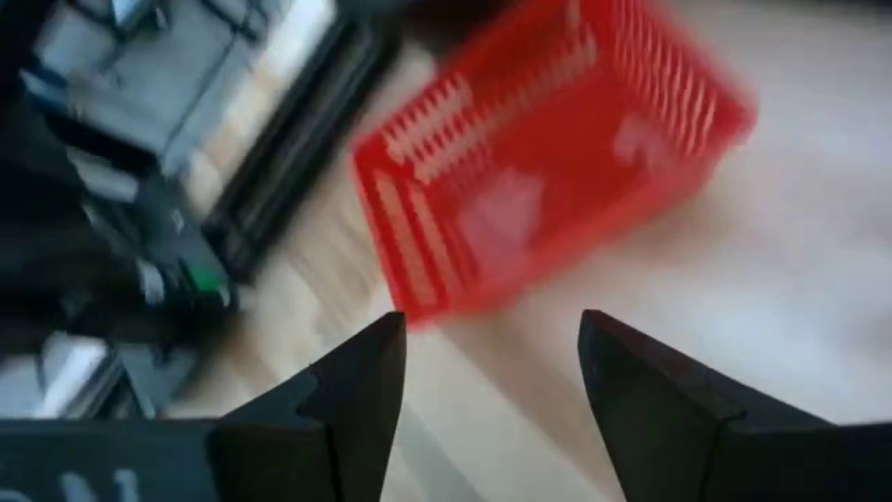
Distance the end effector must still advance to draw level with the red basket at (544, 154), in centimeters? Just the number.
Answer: 15.8
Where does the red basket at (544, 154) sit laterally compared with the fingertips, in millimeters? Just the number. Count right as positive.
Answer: +41
